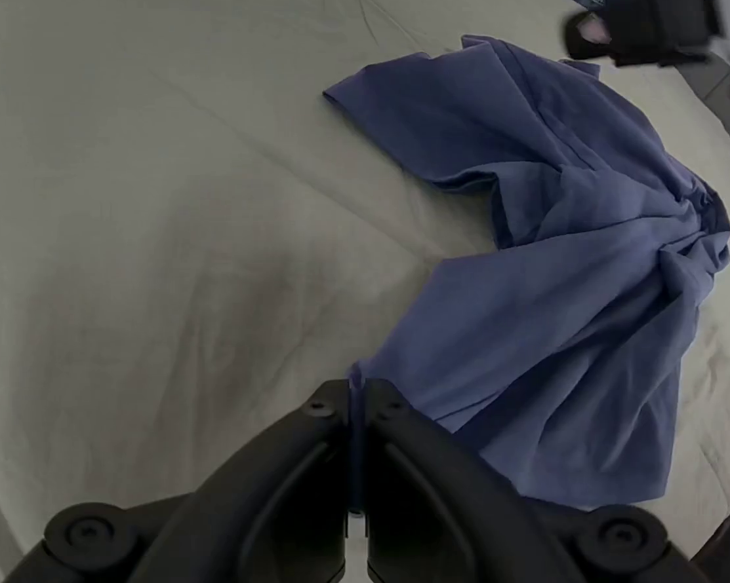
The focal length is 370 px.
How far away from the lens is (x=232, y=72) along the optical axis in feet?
0.587

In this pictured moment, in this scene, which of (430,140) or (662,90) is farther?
(662,90)

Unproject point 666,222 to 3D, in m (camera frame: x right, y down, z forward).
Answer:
(0.183, -0.033, 0.176)

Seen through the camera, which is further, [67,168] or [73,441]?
[67,168]

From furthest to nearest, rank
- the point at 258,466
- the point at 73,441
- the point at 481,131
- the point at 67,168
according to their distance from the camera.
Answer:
the point at 481,131 → the point at 67,168 → the point at 73,441 → the point at 258,466

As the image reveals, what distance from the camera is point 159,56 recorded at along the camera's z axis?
0.167m

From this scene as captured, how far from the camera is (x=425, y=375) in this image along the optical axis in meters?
0.149

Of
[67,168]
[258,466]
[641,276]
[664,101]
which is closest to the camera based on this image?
[258,466]

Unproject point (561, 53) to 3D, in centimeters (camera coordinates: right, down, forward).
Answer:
(26.9, -30.5, 38.1)

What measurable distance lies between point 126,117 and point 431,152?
16.9cm

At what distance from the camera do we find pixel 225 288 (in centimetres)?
14.4

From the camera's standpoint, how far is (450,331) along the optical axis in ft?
0.510

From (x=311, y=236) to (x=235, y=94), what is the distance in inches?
3.68

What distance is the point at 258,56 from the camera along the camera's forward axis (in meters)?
0.190

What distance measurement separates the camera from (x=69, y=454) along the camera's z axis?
3.90 inches

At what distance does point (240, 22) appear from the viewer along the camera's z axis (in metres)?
0.198

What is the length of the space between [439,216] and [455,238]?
0.015 meters

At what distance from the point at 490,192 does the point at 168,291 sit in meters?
0.176

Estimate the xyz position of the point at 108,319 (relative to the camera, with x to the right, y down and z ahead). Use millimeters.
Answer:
(-97, 15, 121)

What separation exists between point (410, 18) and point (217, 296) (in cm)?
29.6

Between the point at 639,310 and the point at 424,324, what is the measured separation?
124 mm

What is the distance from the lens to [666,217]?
180 millimetres
